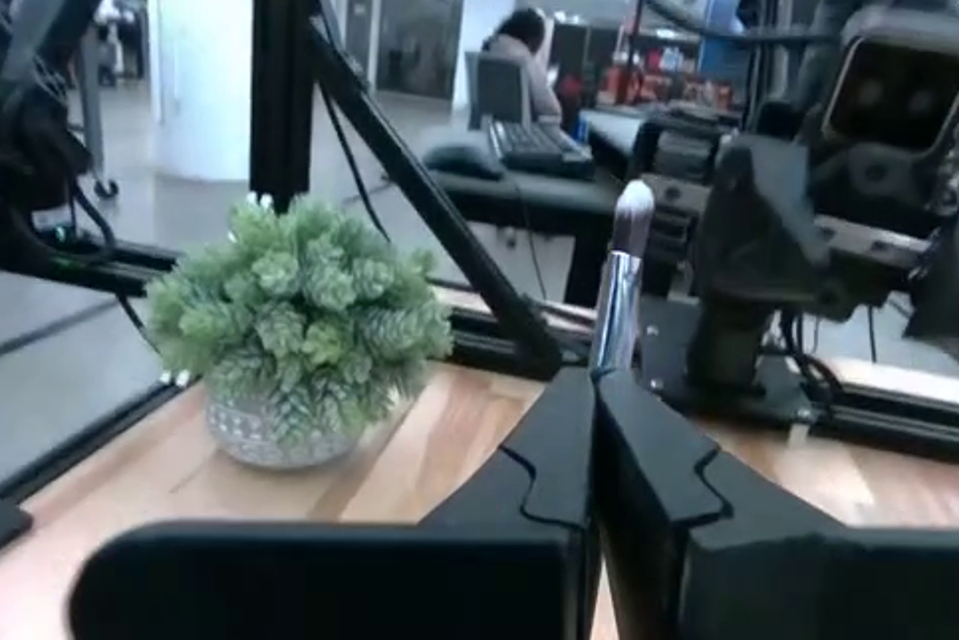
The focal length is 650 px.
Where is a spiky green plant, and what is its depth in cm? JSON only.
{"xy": [300, 315], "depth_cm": 30.5}
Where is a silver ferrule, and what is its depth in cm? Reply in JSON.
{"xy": [614, 342], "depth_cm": 10.8}
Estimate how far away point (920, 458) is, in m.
0.47
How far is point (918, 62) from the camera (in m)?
0.24
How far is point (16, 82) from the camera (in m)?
0.50
